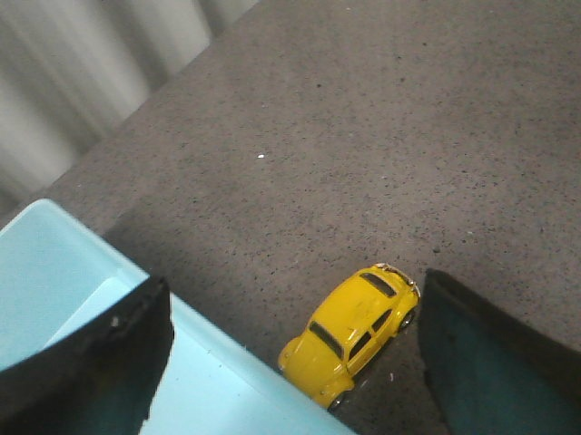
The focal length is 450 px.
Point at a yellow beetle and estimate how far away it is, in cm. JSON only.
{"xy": [364, 313], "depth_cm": 28.1}
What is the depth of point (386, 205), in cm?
37.5
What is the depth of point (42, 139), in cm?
49.6
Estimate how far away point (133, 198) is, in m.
0.456
